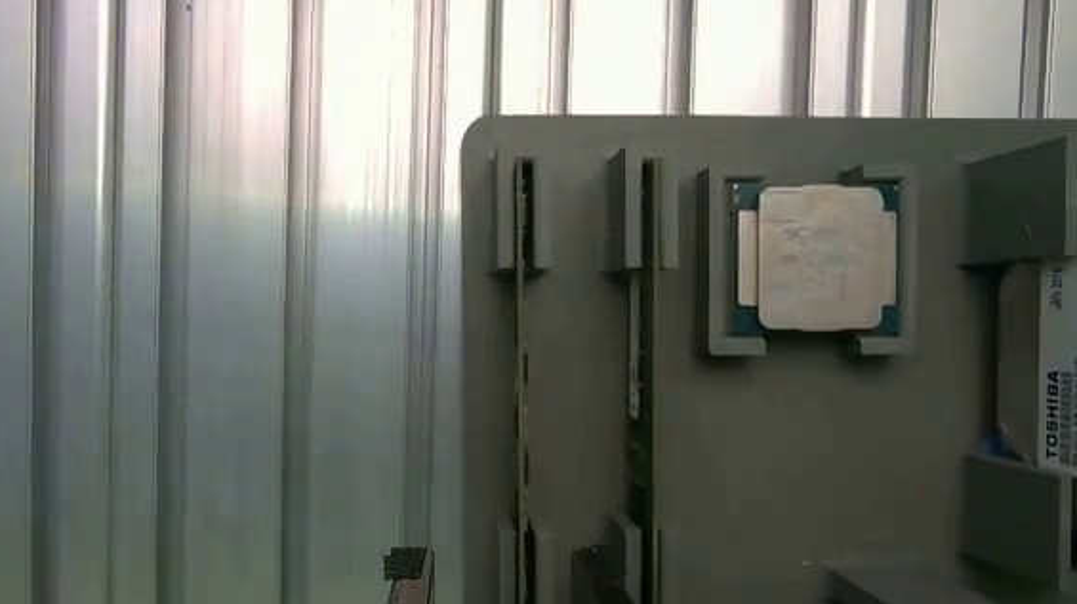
### In this photo, which way should my eyes move to go from the square silver processor to the grey holder block at column 1015, row 502, right or left?
right

### In the camera view, does sliding the grey holder block at column 1015, row 502 away from the square silver processor mean moving it right or left?
right

### With scissors working up from the picture's bottom, which of the grey holder block at column 1015, row 502 or the square silver processor do they reach first?
the grey holder block

